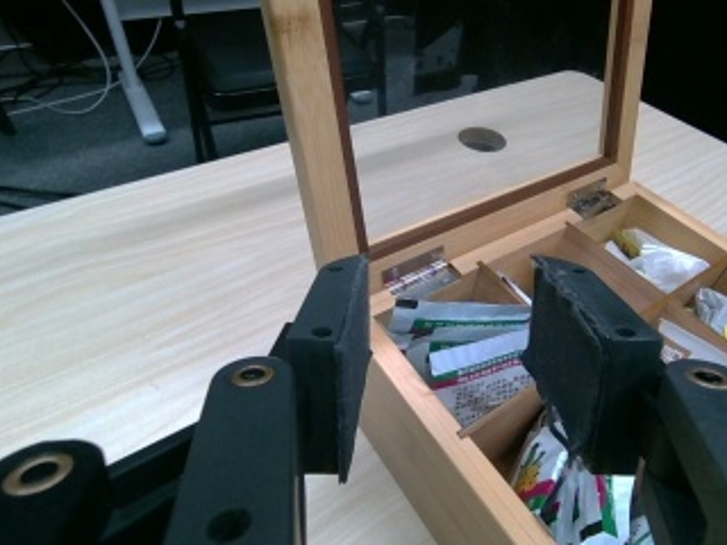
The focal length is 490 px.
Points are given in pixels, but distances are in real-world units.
<question>I'm wondering how far pixel [382, 362] is from pixel [87, 87]. Round it.</question>
<answer>2.0m</answer>
<question>I'd like to know which is nearer the camera: pixel [219, 148] or pixel [87, 87].</question>
<answer>pixel [219, 148]</answer>
<question>From this vantage point, how far off is pixel [216, 35]? Round it.</question>
<answer>1.2m</answer>
<question>Compared with pixel [375, 446], is pixel [5, 346] farther from the camera? Return a boolean.</question>
<answer>true</answer>
<question>Along the viewing direction, how far away is pixel [28, 146]? Round it.</question>
<answer>1.6m</answer>
<question>So how far away from us is pixel [382, 362] in this picture? Round it.</question>
<answer>0.2m</answer>
